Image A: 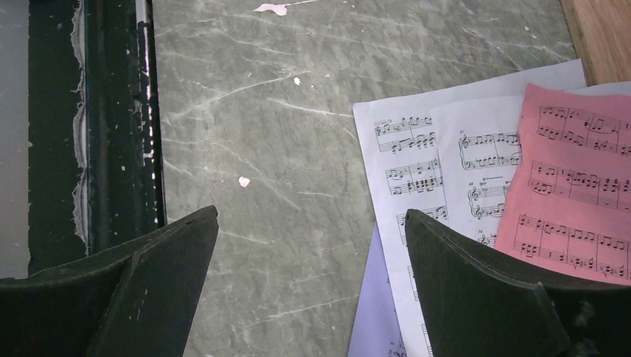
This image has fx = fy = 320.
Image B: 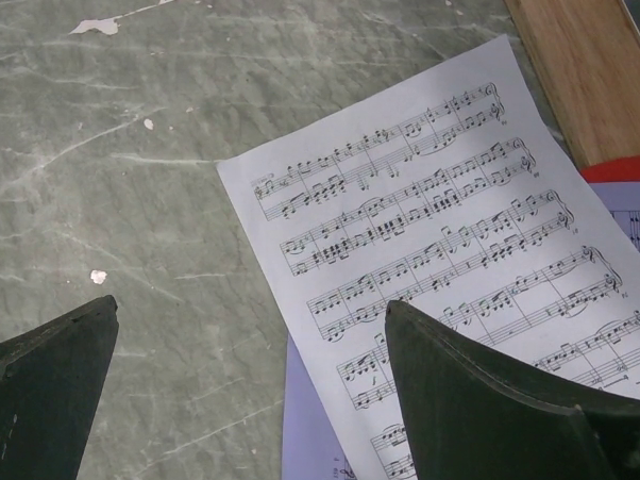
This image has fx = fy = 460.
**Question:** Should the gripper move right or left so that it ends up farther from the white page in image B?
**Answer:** Left.

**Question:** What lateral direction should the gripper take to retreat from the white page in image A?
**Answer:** Left.

